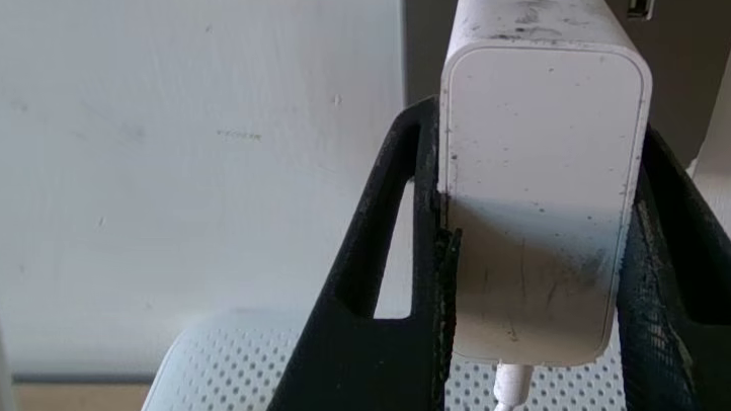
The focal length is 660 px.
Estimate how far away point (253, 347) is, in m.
0.238
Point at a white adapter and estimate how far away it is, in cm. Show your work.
Location: (548, 83)
Opposite edges: (439, 160), (636, 180)
Size in the image = √((636 − 439)² + (180 − 160)²) = 198 px
Physical size ≈ 2.9 cm
Distance = focal length × physical size / size in the image = 660 × 2.9 / 198 = 9.7 cm
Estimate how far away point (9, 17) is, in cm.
18.1
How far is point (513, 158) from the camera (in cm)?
9.7
